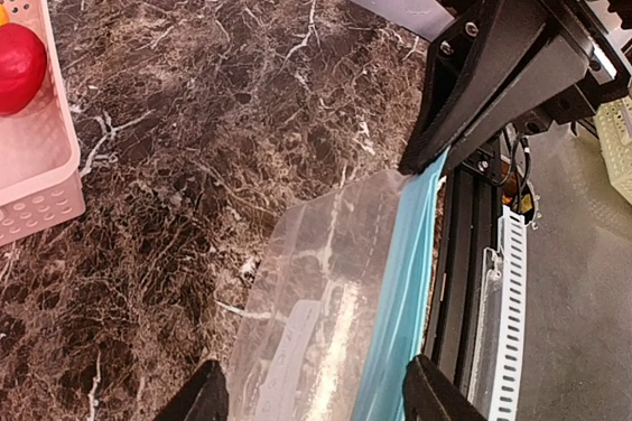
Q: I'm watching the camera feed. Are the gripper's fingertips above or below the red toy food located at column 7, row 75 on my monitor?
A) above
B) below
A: B
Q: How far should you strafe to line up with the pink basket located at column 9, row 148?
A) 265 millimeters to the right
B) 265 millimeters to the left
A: B
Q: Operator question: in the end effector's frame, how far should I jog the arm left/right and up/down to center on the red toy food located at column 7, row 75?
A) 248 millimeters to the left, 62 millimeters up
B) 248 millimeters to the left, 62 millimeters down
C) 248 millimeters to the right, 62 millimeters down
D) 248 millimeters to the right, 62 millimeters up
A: A
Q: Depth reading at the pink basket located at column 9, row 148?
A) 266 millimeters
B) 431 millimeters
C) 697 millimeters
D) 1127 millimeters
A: A
